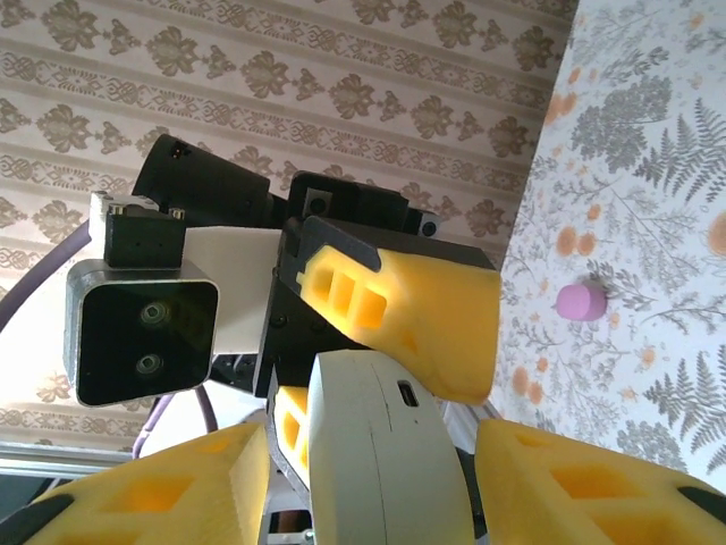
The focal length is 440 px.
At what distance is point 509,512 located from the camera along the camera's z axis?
7.3cm

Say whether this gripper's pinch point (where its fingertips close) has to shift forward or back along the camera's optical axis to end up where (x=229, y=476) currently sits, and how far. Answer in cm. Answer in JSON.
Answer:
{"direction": "back", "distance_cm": 2.3}

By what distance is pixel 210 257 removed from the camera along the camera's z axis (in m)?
0.16

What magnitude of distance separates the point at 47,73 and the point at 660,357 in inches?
33.23

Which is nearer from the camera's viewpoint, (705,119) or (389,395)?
(389,395)

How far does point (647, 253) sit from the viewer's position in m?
0.44

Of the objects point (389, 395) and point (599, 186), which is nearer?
point (389, 395)

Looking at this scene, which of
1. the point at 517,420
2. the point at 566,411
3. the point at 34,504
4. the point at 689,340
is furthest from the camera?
the point at 517,420

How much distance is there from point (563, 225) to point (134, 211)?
55.8cm

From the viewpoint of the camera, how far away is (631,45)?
0.51 metres

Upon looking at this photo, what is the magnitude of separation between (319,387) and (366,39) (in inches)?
27.49

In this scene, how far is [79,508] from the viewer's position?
6.0 centimetres

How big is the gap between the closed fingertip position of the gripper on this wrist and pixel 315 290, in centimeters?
5.1

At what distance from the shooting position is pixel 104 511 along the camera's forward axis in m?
0.06

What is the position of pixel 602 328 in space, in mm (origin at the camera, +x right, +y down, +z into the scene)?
(259, 62, 481)

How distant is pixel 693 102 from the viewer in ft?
1.37

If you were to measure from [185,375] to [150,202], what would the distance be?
62 mm

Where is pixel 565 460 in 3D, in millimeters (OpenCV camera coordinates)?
(32, 30, 71)

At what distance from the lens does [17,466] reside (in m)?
0.75

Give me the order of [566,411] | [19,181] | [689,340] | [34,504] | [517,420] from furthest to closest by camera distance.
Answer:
[19,181] → [517,420] → [566,411] → [689,340] → [34,504]

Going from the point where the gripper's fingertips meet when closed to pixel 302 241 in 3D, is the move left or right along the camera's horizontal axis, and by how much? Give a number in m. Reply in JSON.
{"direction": "left", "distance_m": 0.021}

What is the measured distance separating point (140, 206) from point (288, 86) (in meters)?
0.59

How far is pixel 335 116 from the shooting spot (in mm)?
701

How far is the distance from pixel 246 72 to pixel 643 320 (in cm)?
61.9

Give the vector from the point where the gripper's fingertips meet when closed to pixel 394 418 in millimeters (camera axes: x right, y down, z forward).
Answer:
(4, -7, -8)

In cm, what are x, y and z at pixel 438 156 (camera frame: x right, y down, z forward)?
(12.1, -19.4, 74.0)
